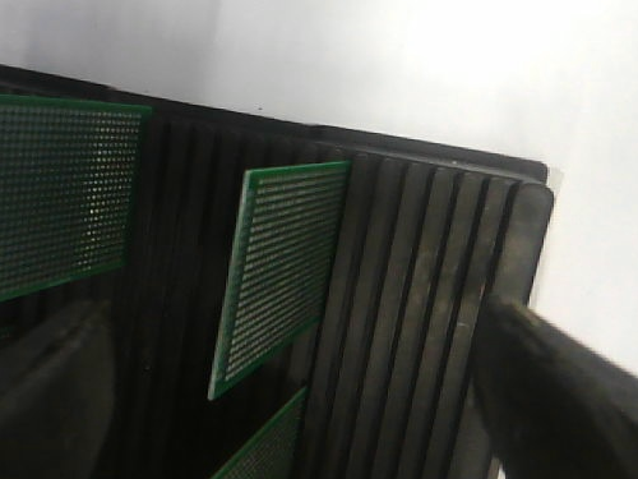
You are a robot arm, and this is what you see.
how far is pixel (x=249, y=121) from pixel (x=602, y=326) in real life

16.1 cm.

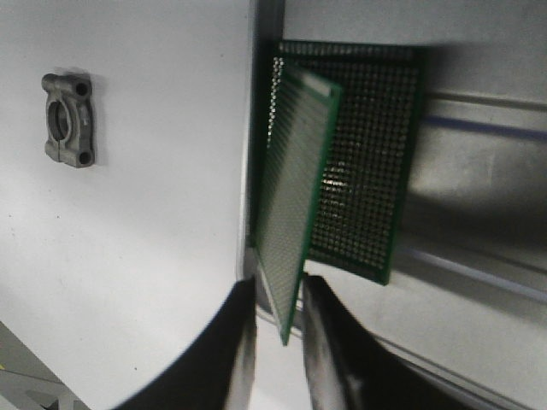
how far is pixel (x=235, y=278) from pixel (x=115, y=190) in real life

10.1 cm.

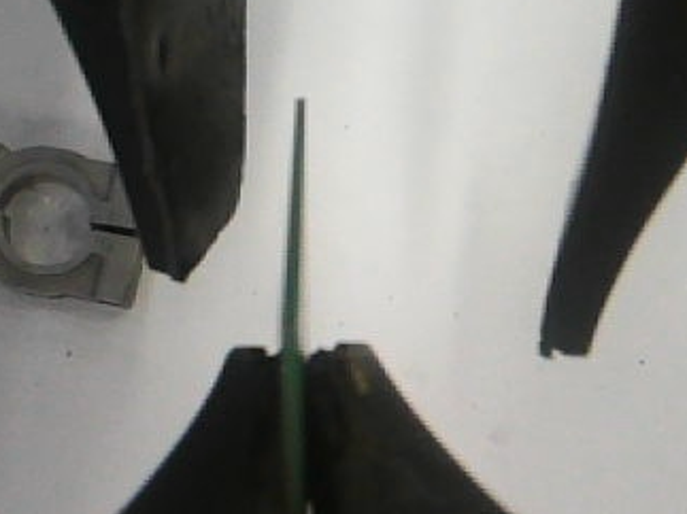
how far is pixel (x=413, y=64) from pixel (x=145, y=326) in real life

11.1 cm.

